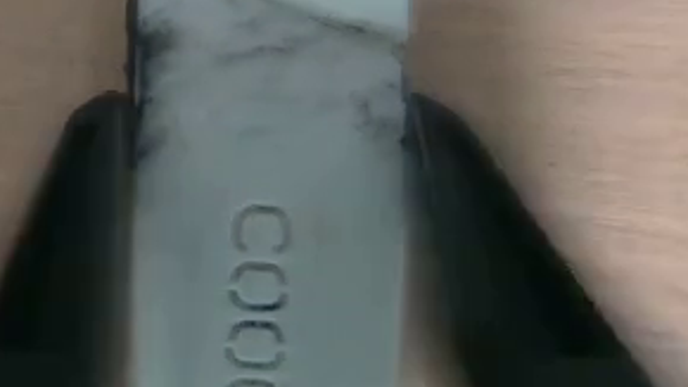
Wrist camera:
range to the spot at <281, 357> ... 0.130 m.
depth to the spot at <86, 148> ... 0.113 m.
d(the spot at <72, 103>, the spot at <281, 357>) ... 0.059 m.
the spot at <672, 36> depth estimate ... 0.158 m.
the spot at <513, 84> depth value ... 0.152 m.
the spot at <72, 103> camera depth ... 0.135 m.
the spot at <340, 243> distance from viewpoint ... 0.132 m.
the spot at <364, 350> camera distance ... 0.134 m.
